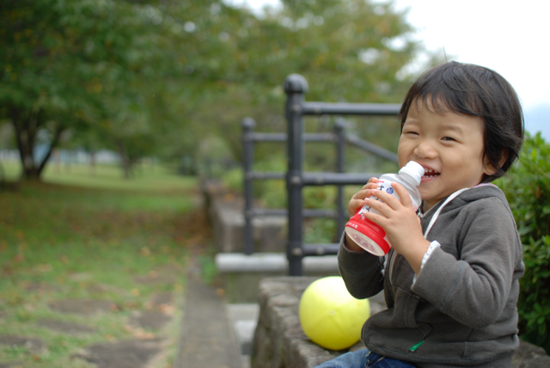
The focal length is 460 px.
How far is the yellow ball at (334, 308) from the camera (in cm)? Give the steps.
Opposite edges: (336, 276), (336, 350)
Physical size: about 28.5 cm
Size in pixels = 350 - 276 = 74 px
Distance = focal length * physical size / size in pixels = 460 * 28.5 / 74 = 177.2 cm
